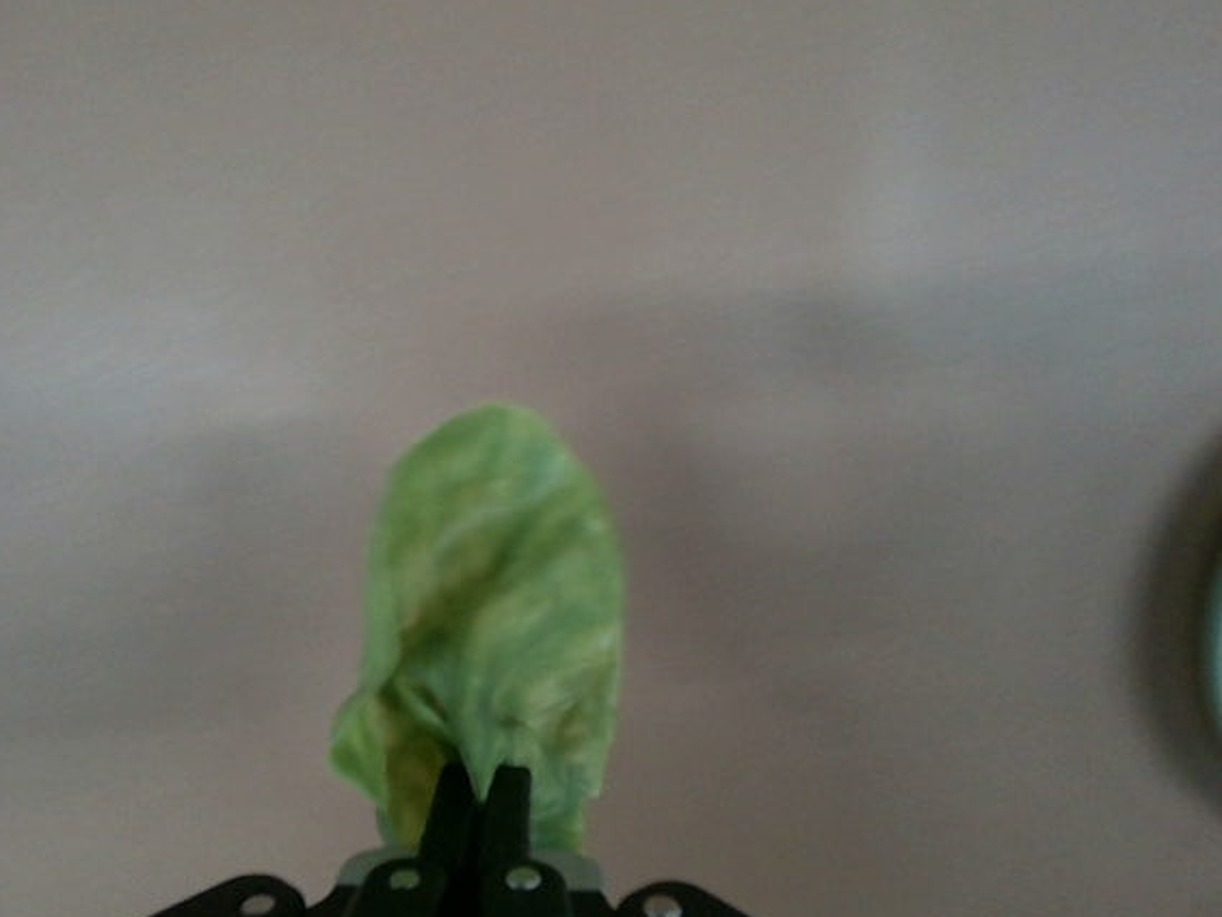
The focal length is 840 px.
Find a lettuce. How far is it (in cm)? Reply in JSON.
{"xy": [494, 556], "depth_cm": 17.8}
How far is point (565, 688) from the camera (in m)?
0.17
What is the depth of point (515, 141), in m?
0.27
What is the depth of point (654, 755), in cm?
31.0
